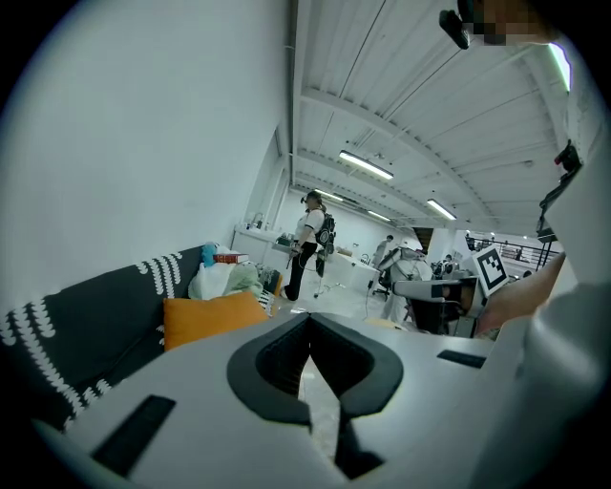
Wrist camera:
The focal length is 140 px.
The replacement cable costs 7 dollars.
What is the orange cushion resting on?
A dark sofa with white markings
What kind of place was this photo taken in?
It looks like a bright, open indoor workspace with white walls.
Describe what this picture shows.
A wide-angle view past a dark gripper shows a patterned sofa with an orange cushion, a person standing with a backpack, and desks and other people further back in a white room.
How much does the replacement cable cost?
The replacement cable costs 7 dollars.
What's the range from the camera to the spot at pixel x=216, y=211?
1.06 metres.
